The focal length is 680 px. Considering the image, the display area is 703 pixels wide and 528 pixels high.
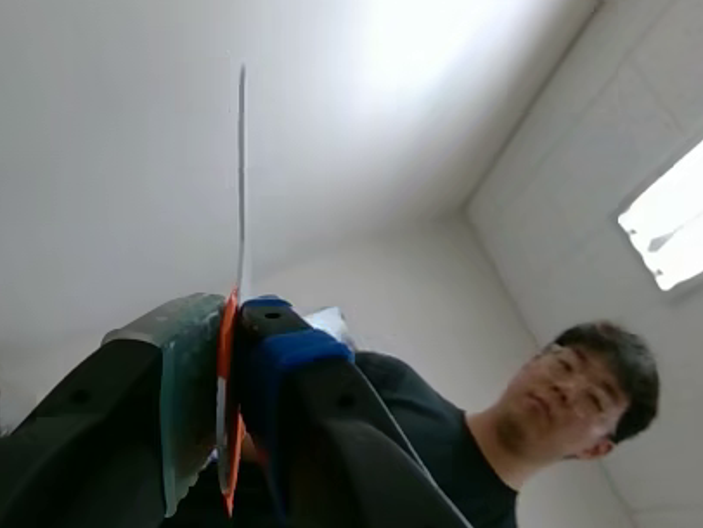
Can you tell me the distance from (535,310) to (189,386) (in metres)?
2.656

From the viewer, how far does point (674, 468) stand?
215.4 centimetres

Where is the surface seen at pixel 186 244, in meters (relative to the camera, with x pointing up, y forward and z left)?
(0.062, 2.175, 0.538)

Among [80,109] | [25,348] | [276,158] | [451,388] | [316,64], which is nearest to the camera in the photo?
[80,109]

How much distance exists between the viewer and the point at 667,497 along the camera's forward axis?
2.223 metres

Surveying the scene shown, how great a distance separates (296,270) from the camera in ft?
9.044

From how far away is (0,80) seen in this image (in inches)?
49.58

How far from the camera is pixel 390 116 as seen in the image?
6.541 feet

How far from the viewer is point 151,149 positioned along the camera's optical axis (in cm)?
165.7

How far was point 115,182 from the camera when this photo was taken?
1714mm

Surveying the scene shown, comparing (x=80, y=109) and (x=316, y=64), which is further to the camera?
(x=316, y=64)

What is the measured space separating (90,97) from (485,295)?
1899mm

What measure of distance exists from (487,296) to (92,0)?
2.059 metres

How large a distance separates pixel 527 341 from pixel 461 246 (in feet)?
1.570

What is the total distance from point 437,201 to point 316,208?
589 millimetres

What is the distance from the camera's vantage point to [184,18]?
1324mm

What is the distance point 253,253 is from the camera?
8.087 ft

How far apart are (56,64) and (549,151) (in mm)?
1543

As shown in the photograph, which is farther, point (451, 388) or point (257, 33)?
point (451, 388)

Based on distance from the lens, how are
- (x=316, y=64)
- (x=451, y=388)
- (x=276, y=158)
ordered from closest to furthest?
(x=316, y=64)
(x=276, y=158)
(x=451, y=388)

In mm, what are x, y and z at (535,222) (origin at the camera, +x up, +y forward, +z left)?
(144, 2452, -643)

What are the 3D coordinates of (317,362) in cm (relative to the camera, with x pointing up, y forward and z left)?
(-1.4, 9.9, 0.5)

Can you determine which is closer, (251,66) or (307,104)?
(251,66)
